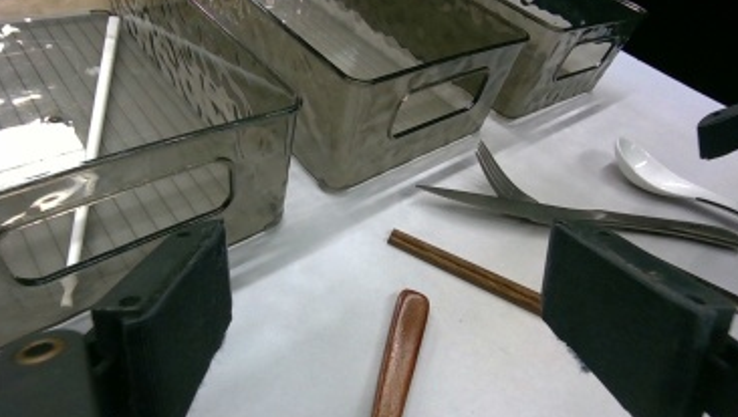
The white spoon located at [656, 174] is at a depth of 326mm.
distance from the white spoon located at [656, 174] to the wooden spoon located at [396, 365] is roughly 260mm
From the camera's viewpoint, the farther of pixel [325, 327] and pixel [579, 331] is pixel [325, 327].
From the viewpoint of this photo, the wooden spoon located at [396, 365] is 186mm away.
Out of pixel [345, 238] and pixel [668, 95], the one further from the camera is pixel [668, 95].
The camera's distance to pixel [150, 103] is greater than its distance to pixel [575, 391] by 68mm.
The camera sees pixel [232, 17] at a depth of 261mm.
